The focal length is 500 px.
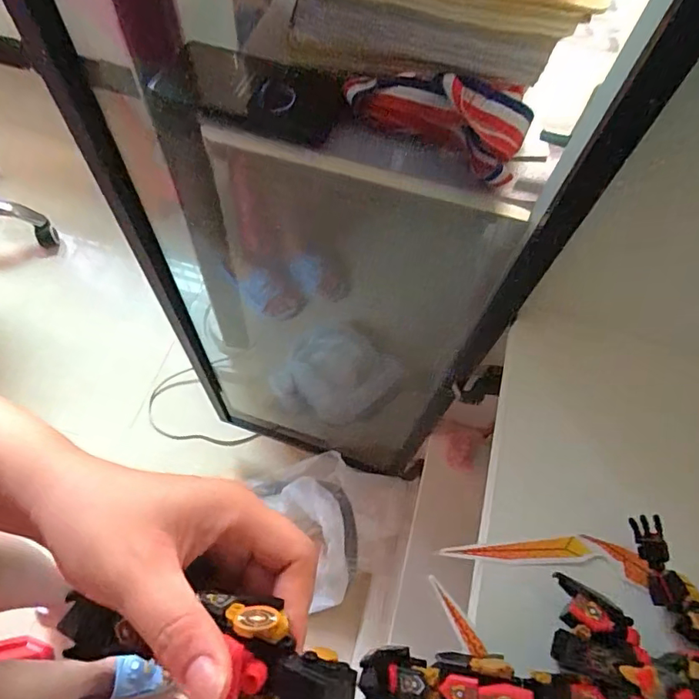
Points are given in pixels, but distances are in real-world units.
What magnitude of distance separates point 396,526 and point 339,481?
0.14m

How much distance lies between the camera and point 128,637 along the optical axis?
18.5 centimetres

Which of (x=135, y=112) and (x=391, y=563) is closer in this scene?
(x=135, y=112)

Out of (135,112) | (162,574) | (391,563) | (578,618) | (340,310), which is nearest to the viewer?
(162,574)

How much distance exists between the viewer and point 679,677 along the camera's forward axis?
10.40 inches

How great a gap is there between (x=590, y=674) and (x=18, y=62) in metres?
1.61

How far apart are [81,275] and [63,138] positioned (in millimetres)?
447

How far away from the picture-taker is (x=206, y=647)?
0.508ft

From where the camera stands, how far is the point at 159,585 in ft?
0.55

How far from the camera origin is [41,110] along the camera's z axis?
4.223ft

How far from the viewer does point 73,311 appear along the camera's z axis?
1.64m

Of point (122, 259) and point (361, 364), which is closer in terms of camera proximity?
point (361, 364)

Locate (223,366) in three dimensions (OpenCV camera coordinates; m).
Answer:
(-0.285, 0.037, 1.122)

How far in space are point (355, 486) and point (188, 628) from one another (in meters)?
0.80

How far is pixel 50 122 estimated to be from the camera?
1.30 metres

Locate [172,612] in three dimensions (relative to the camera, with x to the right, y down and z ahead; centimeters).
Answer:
(-5.7, 8.5, 16.1)

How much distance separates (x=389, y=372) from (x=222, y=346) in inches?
14.87

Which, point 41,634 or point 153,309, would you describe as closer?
point 41,634

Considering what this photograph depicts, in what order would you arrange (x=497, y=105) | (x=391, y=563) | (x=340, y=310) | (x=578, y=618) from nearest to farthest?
1. (x=578, y=618)
2. (x=497, y=105)
3. (x=391, y=563)
4. (x=340, y=310)

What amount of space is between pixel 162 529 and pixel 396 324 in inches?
35.28

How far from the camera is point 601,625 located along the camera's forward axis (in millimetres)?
280

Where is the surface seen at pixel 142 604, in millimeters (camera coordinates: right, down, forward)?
(-68, 83, 162)

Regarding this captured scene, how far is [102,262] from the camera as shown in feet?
5.28
